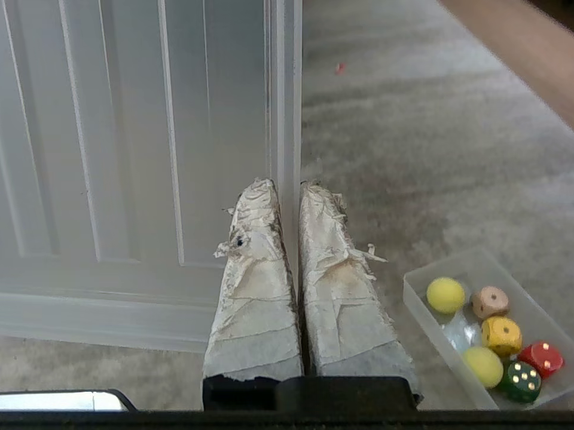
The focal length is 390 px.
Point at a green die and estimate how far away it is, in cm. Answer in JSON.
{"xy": [521, 380], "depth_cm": 59.9}
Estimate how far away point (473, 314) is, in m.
0.720
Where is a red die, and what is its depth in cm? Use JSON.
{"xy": [542, 358], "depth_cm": 61.5}
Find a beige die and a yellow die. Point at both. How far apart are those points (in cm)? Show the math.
Beige die: pixel (489, 302), depth ≈ 68.3 cm
Yellow die: pixel (501, 336), depth ≈ 64.6 cm
Difference across the image ≈ 5.0 cm
Depth difference = 68.3 - 64.6 = 3.7 cm
Straight-line distance = √(difference across the image² + depth difference²) = √(5.0² + 3.7²) = 6.2 cm
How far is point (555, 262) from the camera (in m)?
0.775
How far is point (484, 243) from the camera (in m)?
0.821
